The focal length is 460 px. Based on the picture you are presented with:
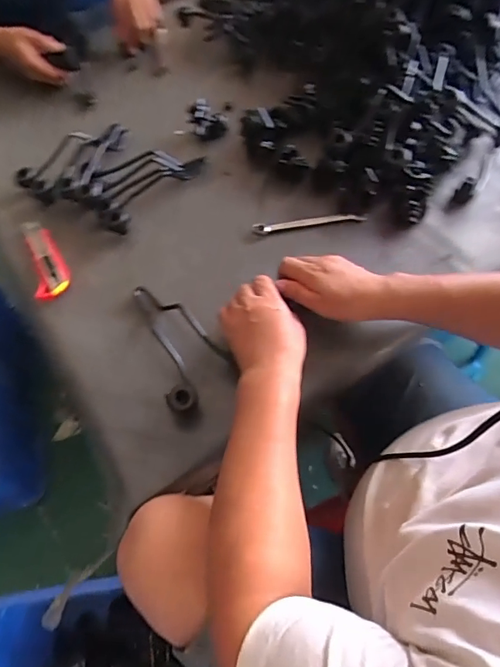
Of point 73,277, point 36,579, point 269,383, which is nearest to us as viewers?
point 269,383

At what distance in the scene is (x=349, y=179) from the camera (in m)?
0.703

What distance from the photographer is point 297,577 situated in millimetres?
340

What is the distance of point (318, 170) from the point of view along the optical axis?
0.734m

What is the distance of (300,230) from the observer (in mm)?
699

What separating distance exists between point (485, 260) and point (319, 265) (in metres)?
0.260

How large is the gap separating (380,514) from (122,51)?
104.9 centimetres

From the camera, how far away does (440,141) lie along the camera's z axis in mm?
726

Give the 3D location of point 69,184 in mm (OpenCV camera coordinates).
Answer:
(-276, -227, 697)

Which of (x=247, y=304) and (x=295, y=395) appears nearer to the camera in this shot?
(x=295, y=395)

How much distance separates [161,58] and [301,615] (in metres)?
0.996

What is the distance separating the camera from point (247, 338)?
1.639ft

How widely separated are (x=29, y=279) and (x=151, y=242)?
18.3cm

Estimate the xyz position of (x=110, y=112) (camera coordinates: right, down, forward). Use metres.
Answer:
(-0.274, -0.435, 0.899)

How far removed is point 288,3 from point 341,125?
1.346ft

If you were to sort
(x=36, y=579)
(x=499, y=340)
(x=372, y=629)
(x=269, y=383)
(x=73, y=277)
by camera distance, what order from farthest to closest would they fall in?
(x=36, y=579), (x=73, y=277), (x=499, y=340), (x=269, y=383), (x=372, y=629)

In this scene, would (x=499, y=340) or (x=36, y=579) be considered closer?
(x=499, y=340)

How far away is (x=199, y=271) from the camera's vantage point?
0.716 metres

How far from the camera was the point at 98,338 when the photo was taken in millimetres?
623

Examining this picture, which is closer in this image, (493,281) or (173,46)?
(493,281)

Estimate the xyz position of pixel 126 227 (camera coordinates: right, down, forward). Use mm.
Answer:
(-186, -160, 685)

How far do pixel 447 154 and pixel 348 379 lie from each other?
421 millimetres

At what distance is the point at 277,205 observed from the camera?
72.3 cm
